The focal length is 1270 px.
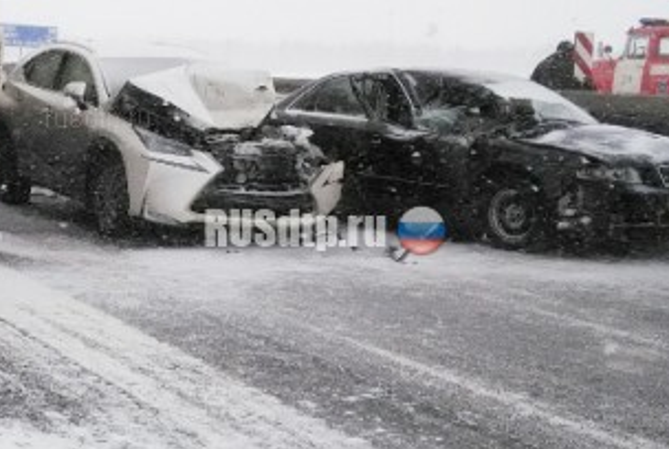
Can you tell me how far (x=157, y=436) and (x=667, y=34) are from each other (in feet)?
60.6

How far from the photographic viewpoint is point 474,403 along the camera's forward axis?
616 centimetres

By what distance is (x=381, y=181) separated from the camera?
12.2 m

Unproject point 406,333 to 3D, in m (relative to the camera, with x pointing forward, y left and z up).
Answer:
(7.73, -0.42, -0.65)

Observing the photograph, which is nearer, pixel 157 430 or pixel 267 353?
pixel 157 430

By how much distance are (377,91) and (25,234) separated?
3.77 m

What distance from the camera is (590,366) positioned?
7.12 m

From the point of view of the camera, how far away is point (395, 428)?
5684mm

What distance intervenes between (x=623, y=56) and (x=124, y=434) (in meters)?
18.9

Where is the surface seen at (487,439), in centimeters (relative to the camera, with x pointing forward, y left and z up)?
(560, -64, -91)

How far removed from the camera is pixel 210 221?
1072 centimetres

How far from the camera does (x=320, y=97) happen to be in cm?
1305

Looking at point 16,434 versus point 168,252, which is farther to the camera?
point 168,252

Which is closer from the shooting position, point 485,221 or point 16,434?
point 16,434

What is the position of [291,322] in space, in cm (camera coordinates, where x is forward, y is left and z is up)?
(789, 27, -60)

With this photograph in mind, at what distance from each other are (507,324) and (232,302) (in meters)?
1.77

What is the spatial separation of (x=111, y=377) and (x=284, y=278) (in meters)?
3.46

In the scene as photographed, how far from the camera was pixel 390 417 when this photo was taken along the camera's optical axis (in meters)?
5.86

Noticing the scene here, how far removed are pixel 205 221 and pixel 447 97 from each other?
2.93 metres

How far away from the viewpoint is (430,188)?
1195cm

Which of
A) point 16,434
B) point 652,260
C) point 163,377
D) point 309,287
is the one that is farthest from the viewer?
point 652,260

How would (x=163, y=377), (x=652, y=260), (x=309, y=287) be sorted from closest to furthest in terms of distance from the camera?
(x=163, y=377)
(x=309, y=287)
(x=652, y=260)

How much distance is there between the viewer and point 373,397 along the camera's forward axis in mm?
6171
